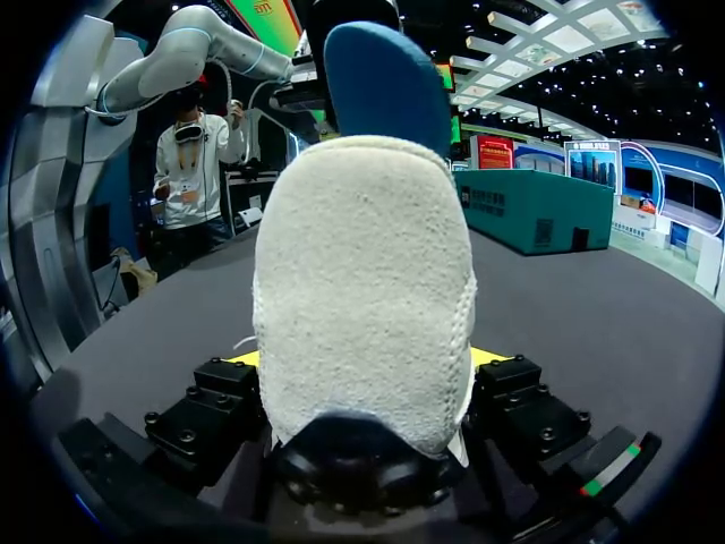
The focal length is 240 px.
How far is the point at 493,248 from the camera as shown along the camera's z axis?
37.8 cm

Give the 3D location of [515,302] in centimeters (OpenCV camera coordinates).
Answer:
(15.1, 4.2, 20.9)

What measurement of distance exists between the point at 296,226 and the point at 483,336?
171 mm

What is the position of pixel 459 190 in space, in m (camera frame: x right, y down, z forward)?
(0.243, -0.184, 0.586)

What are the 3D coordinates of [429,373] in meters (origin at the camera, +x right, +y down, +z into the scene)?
(0.014, 0.025, 0.048)

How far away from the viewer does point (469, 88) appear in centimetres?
561.5

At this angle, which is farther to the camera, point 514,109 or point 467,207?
point 514,109

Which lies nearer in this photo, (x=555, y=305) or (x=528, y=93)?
(x=555, y=305)

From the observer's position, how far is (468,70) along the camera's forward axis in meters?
5.007

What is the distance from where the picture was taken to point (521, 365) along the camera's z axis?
7.0 centimetres

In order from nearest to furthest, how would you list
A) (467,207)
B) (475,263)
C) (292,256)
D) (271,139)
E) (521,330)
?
(292,256) → (521,330) → (475,263) → (467,207) → (271,139)

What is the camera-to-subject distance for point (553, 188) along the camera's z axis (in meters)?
0.295

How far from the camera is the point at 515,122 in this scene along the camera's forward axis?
572.5cm

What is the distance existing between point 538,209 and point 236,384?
16.53 inches

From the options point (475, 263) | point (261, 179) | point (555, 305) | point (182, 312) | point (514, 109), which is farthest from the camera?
point (514, 109)

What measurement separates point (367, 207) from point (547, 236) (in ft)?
1.344

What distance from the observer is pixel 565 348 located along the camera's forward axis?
5.12 inches

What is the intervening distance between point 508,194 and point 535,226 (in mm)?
84

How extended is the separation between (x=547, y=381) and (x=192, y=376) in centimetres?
24.6

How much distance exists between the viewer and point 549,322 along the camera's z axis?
0.544 feet

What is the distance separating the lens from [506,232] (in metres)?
0.389

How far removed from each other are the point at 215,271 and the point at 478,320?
37.7 centimetres
